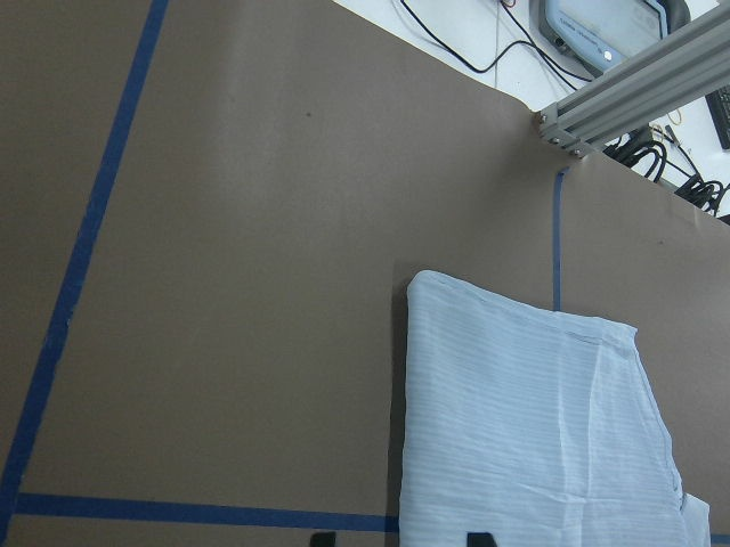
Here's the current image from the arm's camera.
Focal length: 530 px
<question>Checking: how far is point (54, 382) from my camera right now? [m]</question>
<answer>0.28 m</answer>
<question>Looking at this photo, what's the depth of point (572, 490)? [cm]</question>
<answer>46 cm</answer>
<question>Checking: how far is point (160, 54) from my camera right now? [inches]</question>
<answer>14 in</answer>
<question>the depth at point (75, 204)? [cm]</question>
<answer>31 cm</answer>
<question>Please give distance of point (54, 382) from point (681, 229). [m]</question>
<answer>0.69 m</answer>
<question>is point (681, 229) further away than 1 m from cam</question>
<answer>no</answer>
